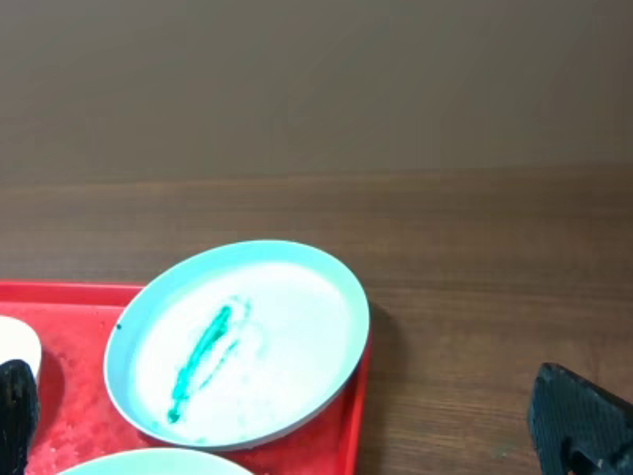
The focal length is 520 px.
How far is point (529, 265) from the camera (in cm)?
41.5
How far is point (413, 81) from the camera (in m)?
0.563
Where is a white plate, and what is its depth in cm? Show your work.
Location: (236, 341)
Edge pixels: (115, 406), (357, 285)
Apparent span = sqrt((357 - 115)**2 + (406 - 285)**2) = 271 px
Real span ~ 17.8 cm
Depth = focal length * real span / apparent span = 520 * 17.8 / 271 = 34.2 cm
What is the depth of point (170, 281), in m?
0.412
